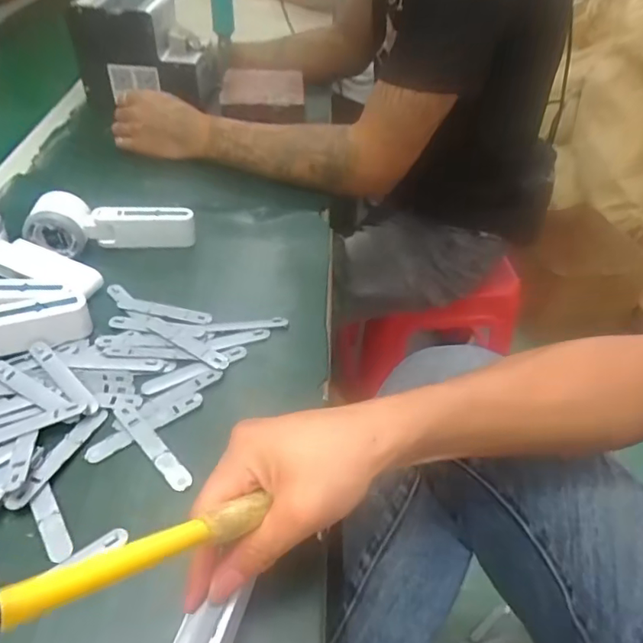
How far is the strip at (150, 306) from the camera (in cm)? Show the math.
Edges: (106, 290), (209, 323)
Real size ≈ 10.6 cm
Size in pixels = √((209 - 106)² + (323 - 290)²) = 108 px
Focal length ≈ 520 px
Depth = focal length · real size / size in pixels = 520 · 10.6 / 108 = 51.0 cm
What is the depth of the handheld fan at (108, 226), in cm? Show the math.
Edges: (26, 217), (195, 241)
Real size ≈ 18.6 cm
Size in pixels = √((195 - 26)² + (241 - 217)²) = 171 px
Depth = focal length · real size / size in pixels = 520 · 18.6 / 171 = 56.6 cm
